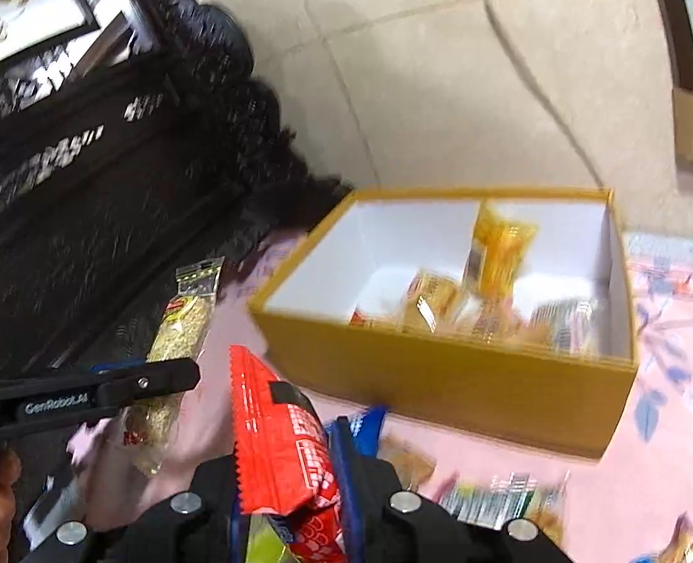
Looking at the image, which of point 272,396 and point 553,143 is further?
point 553,143

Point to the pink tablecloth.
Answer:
[680, 423]

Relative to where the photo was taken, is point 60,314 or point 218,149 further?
point 218,149

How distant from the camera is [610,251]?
1.186 feet

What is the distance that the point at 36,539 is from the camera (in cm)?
29.9

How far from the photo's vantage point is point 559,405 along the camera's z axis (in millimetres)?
228

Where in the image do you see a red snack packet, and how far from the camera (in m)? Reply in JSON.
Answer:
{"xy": [289, 442], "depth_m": 0.094}

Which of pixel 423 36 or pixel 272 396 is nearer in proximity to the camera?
pixel 272 396

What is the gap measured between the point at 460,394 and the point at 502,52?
423 mm

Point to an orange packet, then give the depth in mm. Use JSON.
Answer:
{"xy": [497, 247], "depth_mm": 395}

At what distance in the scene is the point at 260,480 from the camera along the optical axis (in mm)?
80

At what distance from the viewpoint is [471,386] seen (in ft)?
0.864

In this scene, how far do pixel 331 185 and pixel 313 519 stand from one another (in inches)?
21.55

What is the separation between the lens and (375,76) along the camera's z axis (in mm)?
517

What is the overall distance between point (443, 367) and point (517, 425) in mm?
82

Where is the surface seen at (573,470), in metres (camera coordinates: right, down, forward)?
(0.191, 0.143, 0.249)

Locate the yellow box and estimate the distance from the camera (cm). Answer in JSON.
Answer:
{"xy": [459, 378], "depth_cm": 26.5}

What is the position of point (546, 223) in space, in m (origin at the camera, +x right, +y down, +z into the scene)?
(0.222, -0.070, 0.387)

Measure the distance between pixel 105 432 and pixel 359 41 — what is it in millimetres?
679

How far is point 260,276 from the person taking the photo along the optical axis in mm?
660

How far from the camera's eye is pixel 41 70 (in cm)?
34.3
